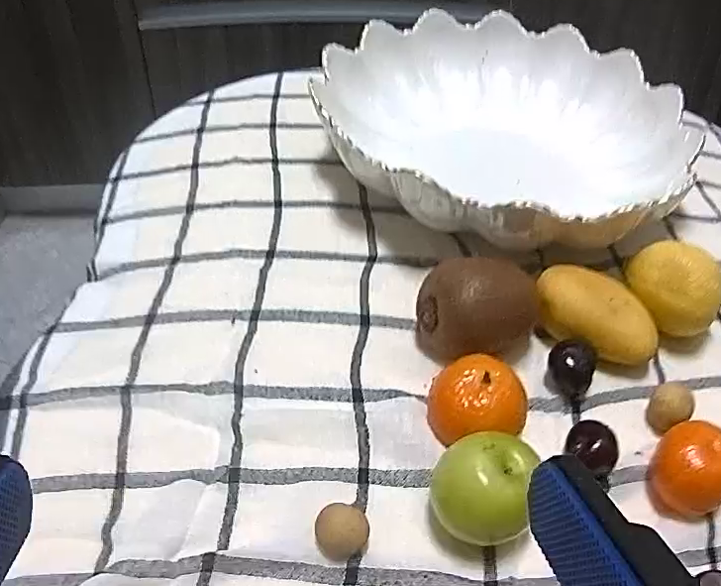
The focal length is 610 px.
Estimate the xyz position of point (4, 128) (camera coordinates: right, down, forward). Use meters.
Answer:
(-0.671, -0.317, 0.989)

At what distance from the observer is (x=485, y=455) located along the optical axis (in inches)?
9.19

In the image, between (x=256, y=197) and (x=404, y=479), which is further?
(x=256, y=197)

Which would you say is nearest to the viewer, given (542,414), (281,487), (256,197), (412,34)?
(281,487)

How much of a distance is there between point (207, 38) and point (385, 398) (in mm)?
783

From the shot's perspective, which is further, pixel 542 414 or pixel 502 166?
pixel 502 166

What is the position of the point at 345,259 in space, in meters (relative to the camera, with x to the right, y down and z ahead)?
(-0.009, -0.021, 0.379)

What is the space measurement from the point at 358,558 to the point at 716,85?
1025 millimetres

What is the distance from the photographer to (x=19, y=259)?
106.9 centimetres

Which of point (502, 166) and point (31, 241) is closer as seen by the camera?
point (502, 166)

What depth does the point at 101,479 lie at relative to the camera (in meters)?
0.26

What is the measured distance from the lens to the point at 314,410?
296mm

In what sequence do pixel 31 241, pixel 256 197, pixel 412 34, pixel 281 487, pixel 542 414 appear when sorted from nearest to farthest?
pixel 281 487 < pixel 542 414 < pixel 256 197 < pixel 412 34 < pixel 31 241

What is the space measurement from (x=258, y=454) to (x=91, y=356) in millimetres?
115

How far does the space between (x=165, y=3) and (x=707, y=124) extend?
78.1 centimetres

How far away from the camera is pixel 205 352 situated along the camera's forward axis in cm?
32.0

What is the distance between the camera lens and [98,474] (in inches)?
10.36

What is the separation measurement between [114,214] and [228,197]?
0.08m

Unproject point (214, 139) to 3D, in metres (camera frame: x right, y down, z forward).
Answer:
(-0.117, -0.126, 0.476)

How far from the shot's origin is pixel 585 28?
0.87 m

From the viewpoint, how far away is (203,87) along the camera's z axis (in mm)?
954

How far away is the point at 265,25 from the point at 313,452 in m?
0.78

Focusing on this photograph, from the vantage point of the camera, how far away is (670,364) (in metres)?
0.33
